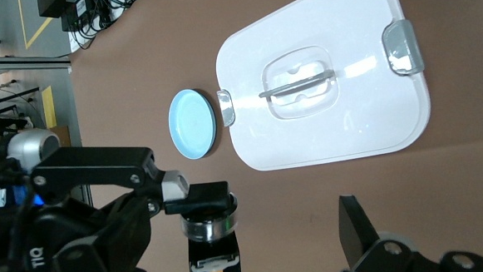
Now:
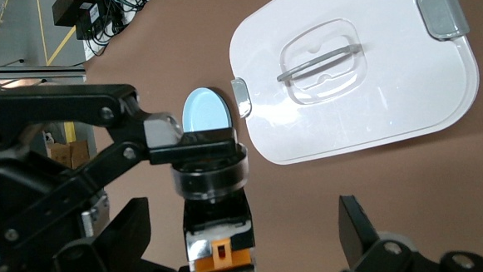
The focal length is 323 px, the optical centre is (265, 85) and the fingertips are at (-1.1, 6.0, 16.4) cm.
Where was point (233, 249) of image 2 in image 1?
out of view
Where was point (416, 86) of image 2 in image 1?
[379, 112]
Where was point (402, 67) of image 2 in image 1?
[368, 95]
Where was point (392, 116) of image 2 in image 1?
[358, 137]
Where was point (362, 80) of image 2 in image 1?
[333, 102]
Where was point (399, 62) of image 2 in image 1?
[365, 90]
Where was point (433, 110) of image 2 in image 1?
[392, 134]
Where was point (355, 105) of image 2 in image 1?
[326, 124]
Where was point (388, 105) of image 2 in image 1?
[355, 126]
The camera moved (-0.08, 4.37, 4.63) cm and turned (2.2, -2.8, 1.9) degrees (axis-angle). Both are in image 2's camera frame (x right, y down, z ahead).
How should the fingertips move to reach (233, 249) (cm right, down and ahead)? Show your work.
In image 1: out of view, so can't triangulate
Estimated depth ~ 15.3 cm
Right of the camera = (x - centre x) * depth / focal length = (233 - 265) * 15.3 / 323 = -1.5 cm
Down from the camera = (y - centre y) * depth / focal length = (249 - 85) * 15.3 / 323 = 7.8 cm
From the fingertips = (right, down, depth) - fingertips = (-1.5, 7.8, 15.3) - (-1.1, 6.0, 16.4) = (-0.4, 1.8, -1.1) cm
Between the fingers? maybe
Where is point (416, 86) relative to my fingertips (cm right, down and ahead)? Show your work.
In image 1: (379, 112)
Lens distortion: small
With the camera's turn undone = (379, 112) rotated by (-2.2, 2.8, -1.9) degrees = (399, 121)
Parallax in y = 121 - 86 = 35 px
Pixels from centre = 121 - 85 = 36 px
Depth = (focal length * move down - pixels from centre * move ahead) / parallax = (323 * 4.37 - 36 * 4.63) / 35 = (1411.51 - 166.68) / 35 = 1244.83 / 35 = 35.6 cm
Right of the camera ~ 16.8 cm
Down from the camera ~ 0.2 cm
From the fingertips = (right, down, depth) - fingertips = (16.8, 0.2, 35.6) - (-1.1, 6.0, 16.4) = (17.9, -5.8, 19.2) cm
Between the fingers? no
